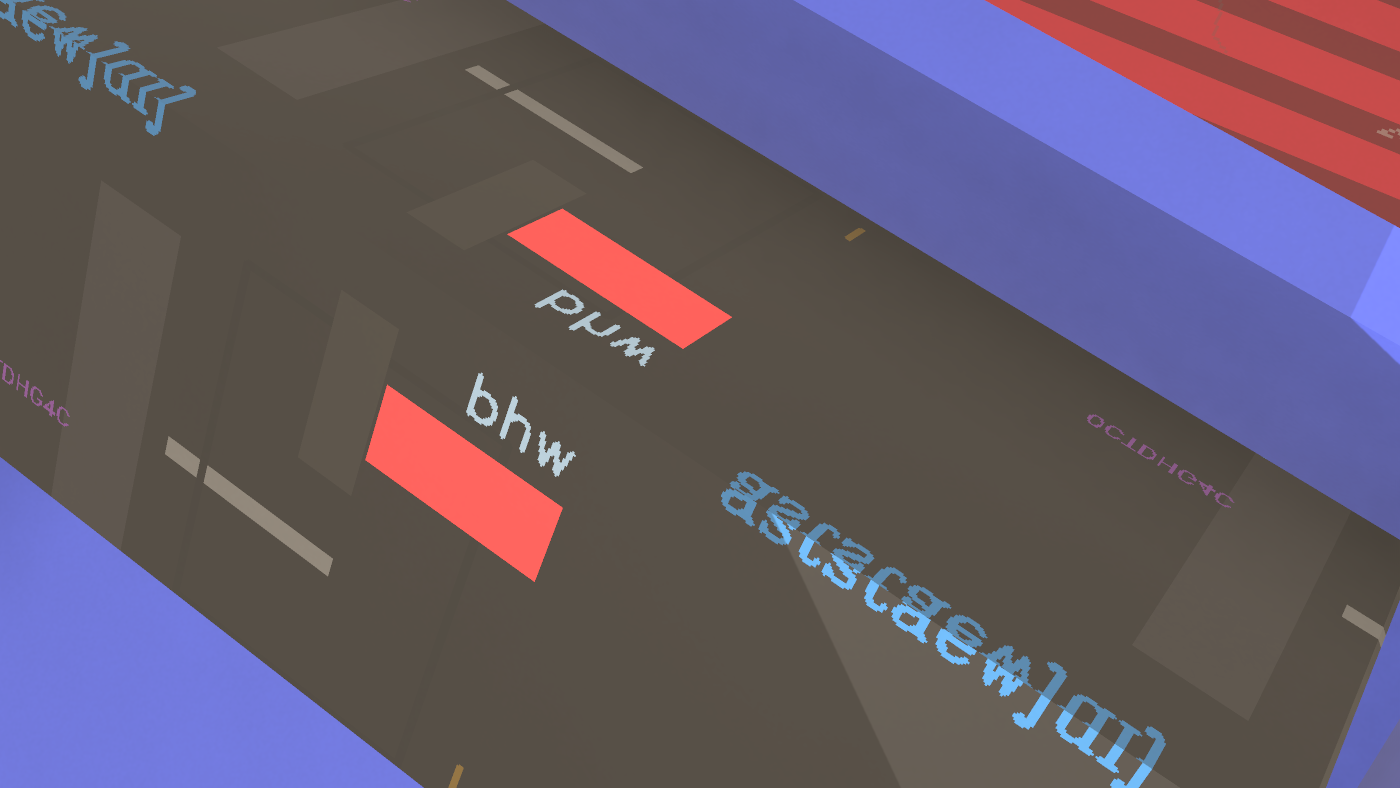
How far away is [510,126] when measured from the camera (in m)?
0.232

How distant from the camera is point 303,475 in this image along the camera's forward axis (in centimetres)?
21.8

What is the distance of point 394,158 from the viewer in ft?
0.706

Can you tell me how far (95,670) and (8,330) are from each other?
0.078 meters

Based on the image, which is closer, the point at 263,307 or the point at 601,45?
the point at 263,307

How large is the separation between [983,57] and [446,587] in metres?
0.099

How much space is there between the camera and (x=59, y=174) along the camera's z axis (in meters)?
0.222

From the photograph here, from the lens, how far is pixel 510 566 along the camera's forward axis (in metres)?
0.205

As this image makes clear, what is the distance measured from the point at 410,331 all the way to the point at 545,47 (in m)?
0.073

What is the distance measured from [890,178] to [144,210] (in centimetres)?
11.3

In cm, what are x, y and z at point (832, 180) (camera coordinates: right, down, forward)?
(2.2, -3.6, 28.4)

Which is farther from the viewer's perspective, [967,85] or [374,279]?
[967,85]

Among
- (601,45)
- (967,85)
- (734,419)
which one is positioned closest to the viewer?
(734,419)

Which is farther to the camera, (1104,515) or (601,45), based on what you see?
(601,45)

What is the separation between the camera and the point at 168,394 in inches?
8.91

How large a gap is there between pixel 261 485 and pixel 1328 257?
13.9cm

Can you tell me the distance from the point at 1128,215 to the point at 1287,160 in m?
0.087

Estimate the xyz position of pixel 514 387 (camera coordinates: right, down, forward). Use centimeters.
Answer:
(-2.1, -0.1, 19.5)

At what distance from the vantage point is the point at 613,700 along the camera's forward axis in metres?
0.204

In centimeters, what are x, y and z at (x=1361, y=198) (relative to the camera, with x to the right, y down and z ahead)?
(11.4, -3.4, 29.3)

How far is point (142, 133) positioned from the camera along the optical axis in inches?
8.31

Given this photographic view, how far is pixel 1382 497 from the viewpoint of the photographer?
0.829 ft

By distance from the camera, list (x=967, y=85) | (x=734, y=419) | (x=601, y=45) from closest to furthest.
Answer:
1. (x=734, y=419)
2. (x=967, y=85)
3. (x=601, y=45)
